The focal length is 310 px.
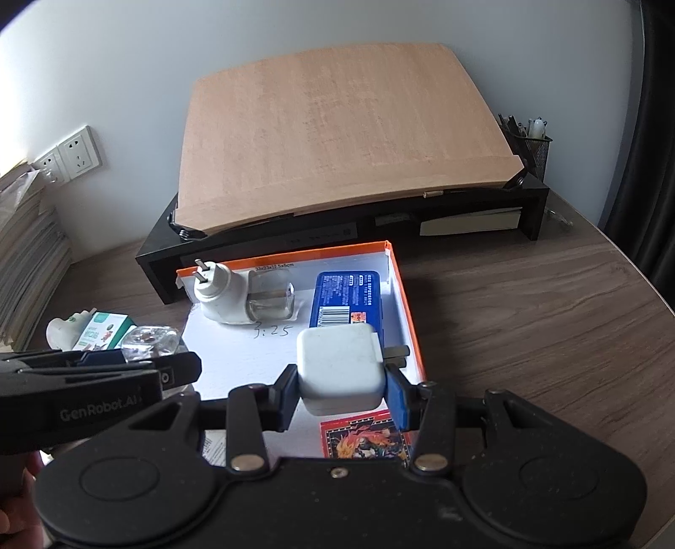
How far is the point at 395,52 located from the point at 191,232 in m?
0.361

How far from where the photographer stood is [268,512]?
1.73 inches

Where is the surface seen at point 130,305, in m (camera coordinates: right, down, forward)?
(-0.283, 0.012, 0.358)

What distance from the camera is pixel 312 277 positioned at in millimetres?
303

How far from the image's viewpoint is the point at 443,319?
280mm

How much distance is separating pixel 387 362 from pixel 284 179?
0.234 m

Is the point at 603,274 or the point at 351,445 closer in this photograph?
the point at 351,445

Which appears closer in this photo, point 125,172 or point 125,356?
point 125,356

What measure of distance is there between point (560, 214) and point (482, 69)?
26.5 cm

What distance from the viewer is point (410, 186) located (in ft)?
0.910

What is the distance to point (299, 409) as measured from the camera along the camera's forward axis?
0.230m

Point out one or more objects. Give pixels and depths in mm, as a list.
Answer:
- white charger block [339,367]: 129 mm

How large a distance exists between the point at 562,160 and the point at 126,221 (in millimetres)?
872

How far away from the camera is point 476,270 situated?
321mm

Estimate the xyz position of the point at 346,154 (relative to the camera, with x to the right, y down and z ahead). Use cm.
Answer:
(0.7, -14.7, 30.5)

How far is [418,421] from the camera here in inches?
3.68

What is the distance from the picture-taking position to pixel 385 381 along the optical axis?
12.6 centimetres

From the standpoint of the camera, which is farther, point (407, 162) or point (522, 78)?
point (522, 78)
